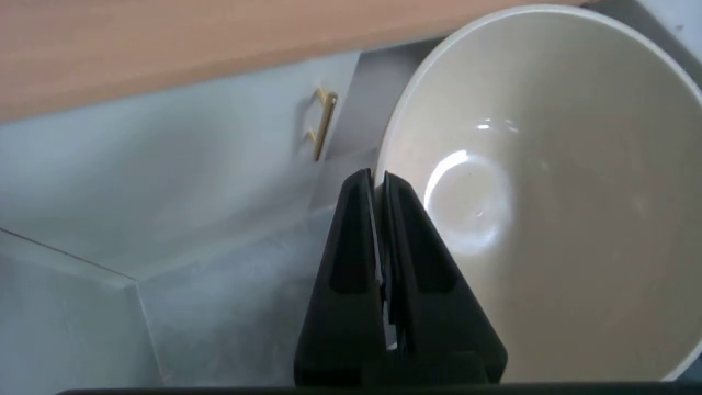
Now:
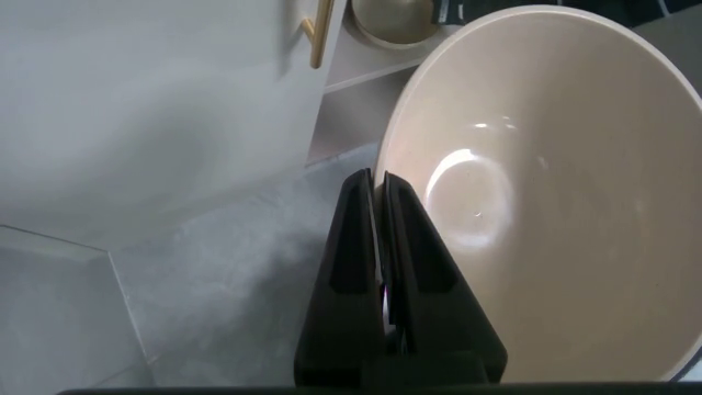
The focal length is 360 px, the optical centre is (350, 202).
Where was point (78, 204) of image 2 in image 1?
[131, 246]
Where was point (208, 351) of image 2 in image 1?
[216, 373]
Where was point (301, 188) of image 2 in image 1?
[303, 229]
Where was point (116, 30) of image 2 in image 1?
[192, 148]
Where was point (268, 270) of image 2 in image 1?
[271, 301]
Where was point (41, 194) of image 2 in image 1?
[110, 240]
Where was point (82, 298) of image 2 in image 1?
[118, 321]
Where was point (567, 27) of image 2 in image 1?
moved
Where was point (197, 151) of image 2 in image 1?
[225, 207]
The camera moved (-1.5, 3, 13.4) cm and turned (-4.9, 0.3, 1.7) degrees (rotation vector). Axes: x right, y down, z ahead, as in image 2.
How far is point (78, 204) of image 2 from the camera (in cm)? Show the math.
Match in image 1: (131, 246)
Lens distortion: small
Without the rotation = (131, 246) rotated by (4.9, -0.3, -1.7) degrees = (131, 222)
Shift in x = 131 - 78 = 53 px
Pixels from centre = 131 - 350 = -219 px
Depth = (focal length × move right - pixels from centre × move ahead) / shift = (360 × (-1.5) - (-219) × 13.4) / 53 = (-540 - (-2934.6)) / 53 = 2394.6 / 53 = 45.2 cm
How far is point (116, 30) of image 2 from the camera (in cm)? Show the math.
Match in image 1: (192, 148)
Lens distortion: small
Without the rotation = (192, 148) rotated by (4.9, -0.3, -1.7) degrees = (185, 121)
Shift in y = 121 - 30 = 91 px
Pixels from centre = 121 - 202 = -81 px
Depth = (focal length × move down - pixels from centre × move ahead) / shift = (360 × 3 - (-81) × 13.4) / 91 = (1080 - (-1085.4)) / 91 = 2165.4 / 91 = 23.8 cm
